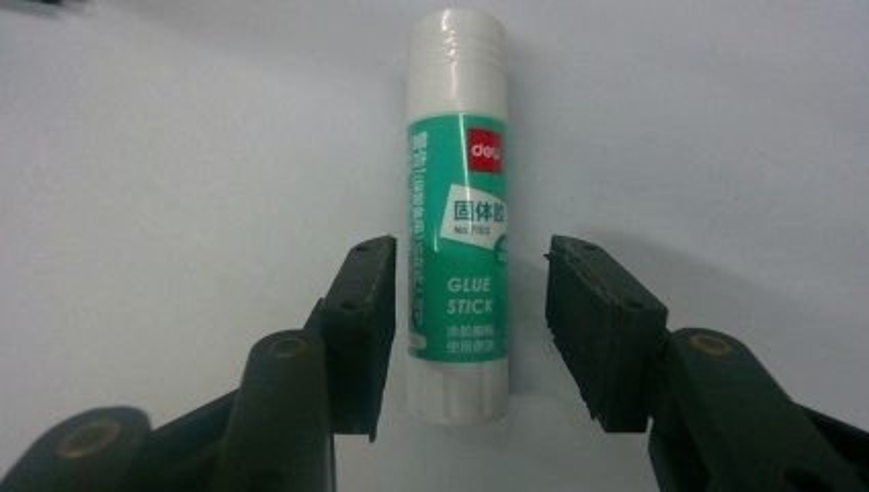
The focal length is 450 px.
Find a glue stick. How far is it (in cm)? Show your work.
Location: (458, 74)
Edges: (408, 216), (507, 216)
Size in the image = 507 - 408 = 99 px
Real size ~ 2.3 cm
Distance = focal length * real size / size in the image = 450 * 2.3 / 99 = 10.5 cm
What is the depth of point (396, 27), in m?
0.132
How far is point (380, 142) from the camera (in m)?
0.133
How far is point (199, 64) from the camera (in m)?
0.145
